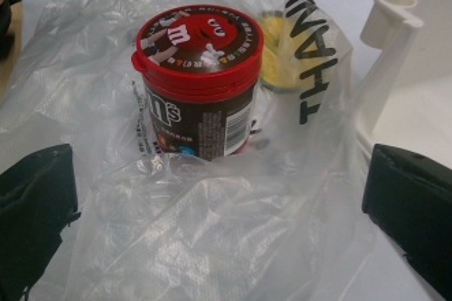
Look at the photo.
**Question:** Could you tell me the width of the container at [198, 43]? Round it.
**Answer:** 6 cm

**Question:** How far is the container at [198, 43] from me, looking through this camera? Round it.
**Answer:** 14 cm

